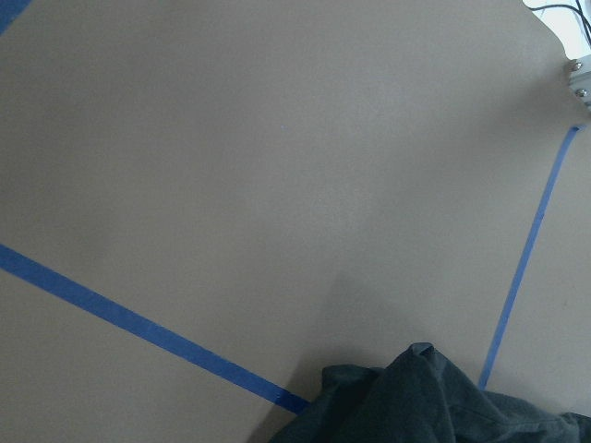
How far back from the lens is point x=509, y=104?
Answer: 15.1 inches
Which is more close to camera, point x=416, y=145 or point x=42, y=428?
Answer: point x=42, y=428
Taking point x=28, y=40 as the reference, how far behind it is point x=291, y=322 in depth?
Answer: 2.1 inches
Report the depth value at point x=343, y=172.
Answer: 11.5 inches
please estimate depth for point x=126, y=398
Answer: 8.8 inches
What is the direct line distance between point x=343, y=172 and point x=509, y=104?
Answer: 7.7 inches
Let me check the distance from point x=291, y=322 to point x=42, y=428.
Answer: 5.5 inches
